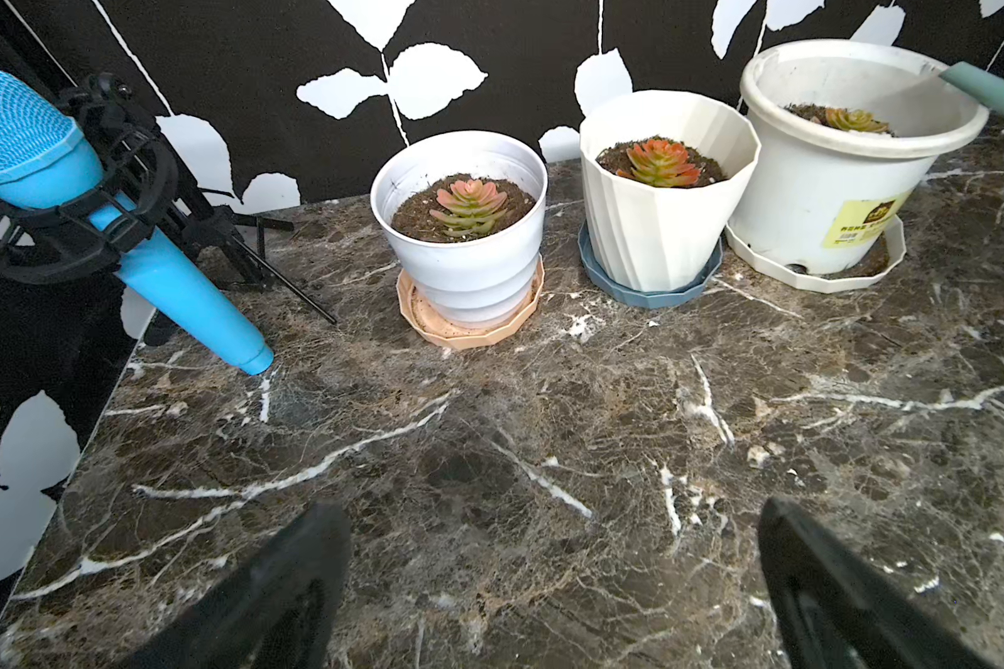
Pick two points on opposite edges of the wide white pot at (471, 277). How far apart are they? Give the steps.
True span ≈ 14.7 cm
Opposite edges: (445, 317), (465, 131)
Apparent span = √((465 - 445)² + (317 - 131)²) = 187 px
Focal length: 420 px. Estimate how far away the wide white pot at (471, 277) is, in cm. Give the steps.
Depth = focal length · true span / apparent span = 420 · 14.7 / 187 = 33.0 cm
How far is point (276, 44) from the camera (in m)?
0.414
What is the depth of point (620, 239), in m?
0.337
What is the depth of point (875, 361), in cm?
33.7
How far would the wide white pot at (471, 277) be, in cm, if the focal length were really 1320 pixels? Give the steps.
Depth = focal length · true span / apparent span = 1320 · 14.7 / 187 = 103.8 cm
